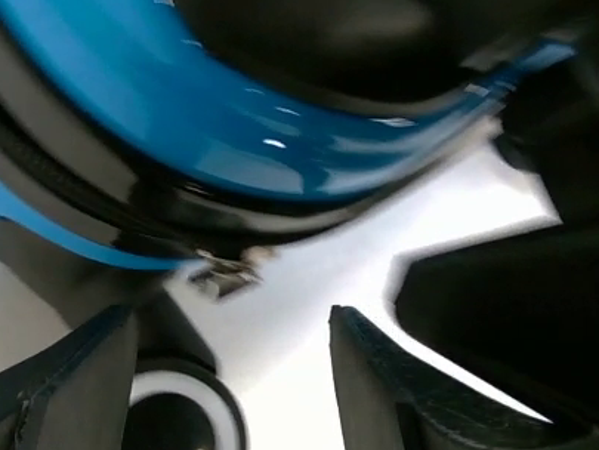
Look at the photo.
Prompt: Depth check: which is nearer the camera, point (425,293) or point (432,203)?
Response: That would be point (425,293).

Prompt: What distance is point (188,101) from the camera at?
Response: Approximately 97 millimeters.

Prompt: Compute the depth of point (138,413) in camera coordinates.
Response: The camera is 167 millimeters from point (138,413).

Prompt: Check which of point (218,419) and point (286,40) is farther from the camera.
Response: Point (218,419) is more distant.

Prompt: So how far away from us is point (284,162) in this picture?
Response: The depth is 106 millimeters.

Prompt: I want to know how far point (218,419) is from point (188,101).
Response: Roughly 115 millimeters.

